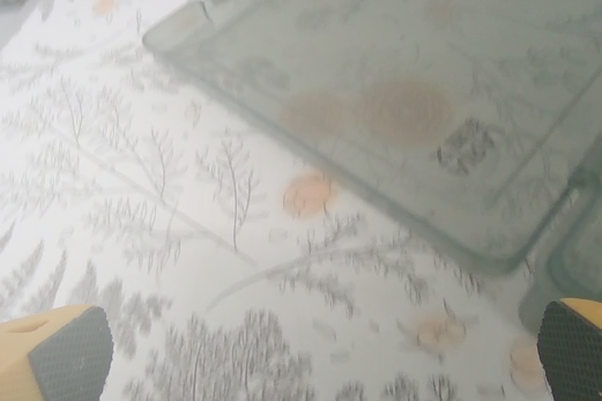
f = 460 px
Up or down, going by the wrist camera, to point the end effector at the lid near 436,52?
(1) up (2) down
1

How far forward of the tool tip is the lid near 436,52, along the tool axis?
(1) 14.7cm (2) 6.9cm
1

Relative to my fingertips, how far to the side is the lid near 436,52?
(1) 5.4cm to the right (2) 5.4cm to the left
1

